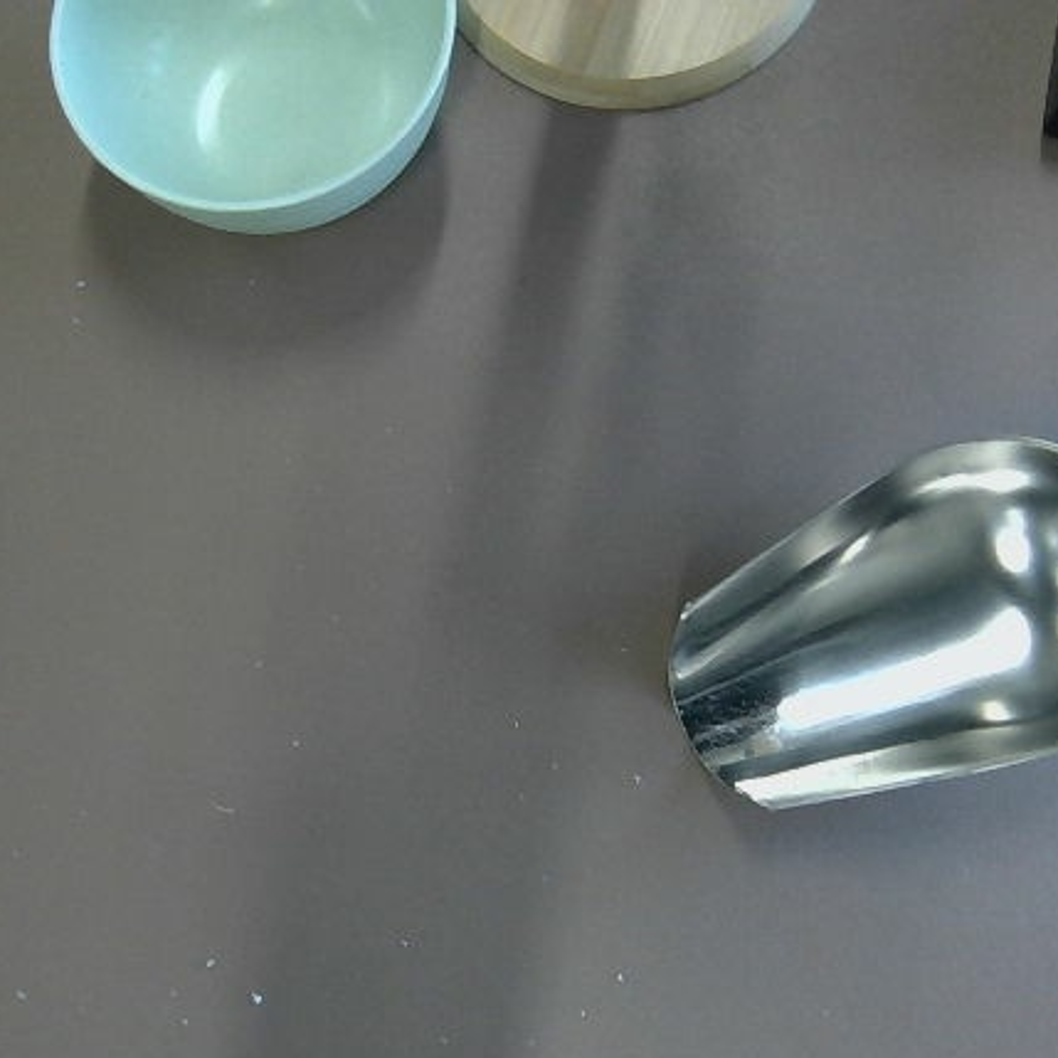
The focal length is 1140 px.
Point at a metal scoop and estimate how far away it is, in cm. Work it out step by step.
Position in the image: (921, 630)
Edges: (956, 444), (1019, 761)
Apparent size = sqrt((1019 - 956)**2 + (761 - 444)**2) = 323 px
True size ~ 9.9 cm
Depth = focal length * true size / apparent size = 1140 * 9.9 / 323 = 34.9 cm
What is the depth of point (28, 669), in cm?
39.7
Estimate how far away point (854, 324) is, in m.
0.398
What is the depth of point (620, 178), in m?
0.414
